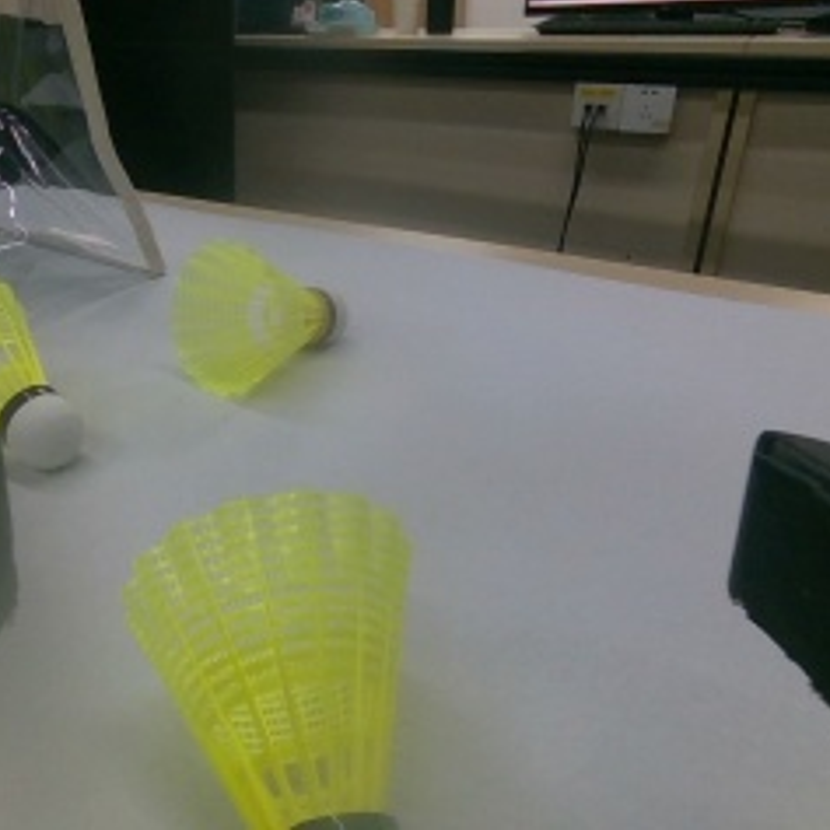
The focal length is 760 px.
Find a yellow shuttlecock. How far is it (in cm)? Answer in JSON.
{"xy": [264, 593], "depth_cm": 14.5}
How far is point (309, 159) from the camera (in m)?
1.856
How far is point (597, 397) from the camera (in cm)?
31.3
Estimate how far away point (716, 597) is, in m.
0.208
